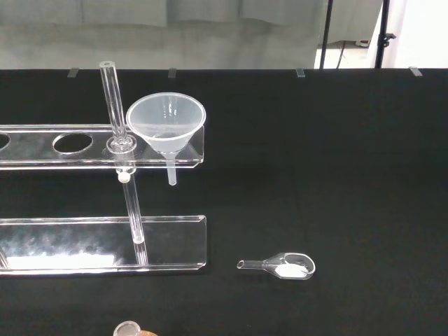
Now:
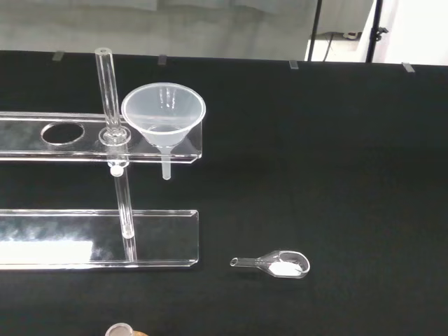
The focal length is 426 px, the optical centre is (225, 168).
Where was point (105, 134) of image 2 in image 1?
[112, 143]
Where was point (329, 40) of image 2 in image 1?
[341, 48]
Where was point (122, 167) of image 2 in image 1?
[129, 174]
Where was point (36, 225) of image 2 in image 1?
[52, 232]
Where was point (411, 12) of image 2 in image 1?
[419, 17]
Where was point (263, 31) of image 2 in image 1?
[272, 42]
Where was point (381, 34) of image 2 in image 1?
[389, 40]
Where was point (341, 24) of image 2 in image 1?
[353, 32]
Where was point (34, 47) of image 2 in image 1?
[52, 66]
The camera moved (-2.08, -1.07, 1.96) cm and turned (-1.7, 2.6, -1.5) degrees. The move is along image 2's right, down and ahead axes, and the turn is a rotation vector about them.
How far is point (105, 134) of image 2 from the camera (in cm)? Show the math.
Same point in image 1: (112, 143)
Lens distortion: small
Corrected for the turn = (112, 143) rotated by (1.7, -2.6, 1.5) degrees = (92, 127)
Disparity in x = 92 - 105 = -13 px
Pixels from centre = 92 - 225 = -133 px
Depth = (focal length * move right - pixels from centre * move ahead) / disparity = (426 * (-2.08) - (-133) * 1.96) / (-13) = (-886.08 - (-260.68)) / (-13) = -625.4 / (-13) = 48.1 cm
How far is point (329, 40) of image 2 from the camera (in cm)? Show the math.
Same point in image 1: (341, 48)
Lens distortion: small
Corrected for the turn = (341, 48) rotated by (1.7, -2.6, 1.5) degrees = (325, 39)
Disparity in x = 325 - 329 = -4 px, too small to triangulate
Depth ~ 270.6 cm
